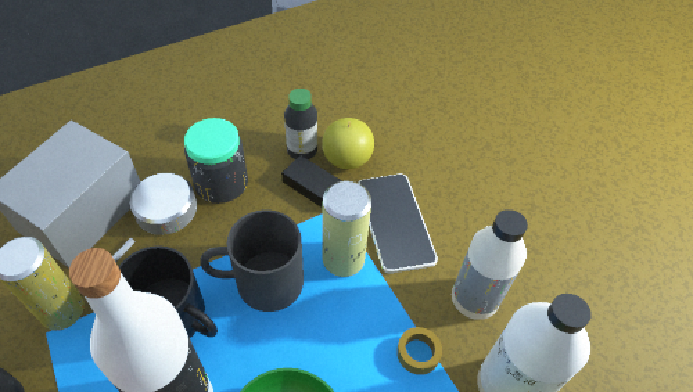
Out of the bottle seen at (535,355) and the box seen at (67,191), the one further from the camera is the box.
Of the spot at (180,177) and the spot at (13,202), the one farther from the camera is the spot at (180,177).
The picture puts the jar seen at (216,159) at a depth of 69 cm.
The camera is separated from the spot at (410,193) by 78 cm.
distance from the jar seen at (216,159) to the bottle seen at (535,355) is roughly 41 cm
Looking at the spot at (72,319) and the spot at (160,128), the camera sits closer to the spot at (72,319).
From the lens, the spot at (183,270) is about 66 cm away.
